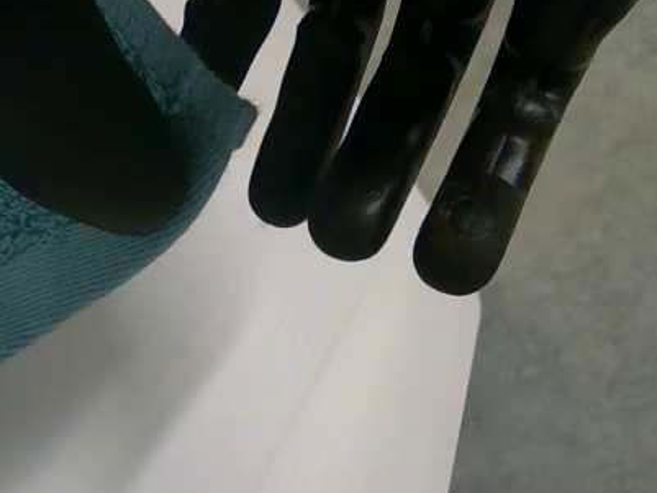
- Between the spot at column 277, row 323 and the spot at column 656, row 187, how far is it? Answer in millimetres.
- 409 mm.
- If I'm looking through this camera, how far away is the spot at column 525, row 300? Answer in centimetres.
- 66.3 cm.
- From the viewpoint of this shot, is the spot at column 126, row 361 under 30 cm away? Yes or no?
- Yes.
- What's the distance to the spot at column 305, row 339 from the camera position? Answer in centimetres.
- 34.6 cm.
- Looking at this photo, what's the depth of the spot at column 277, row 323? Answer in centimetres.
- 33.1 cm.
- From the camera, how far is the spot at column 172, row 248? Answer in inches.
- 11.3 in.
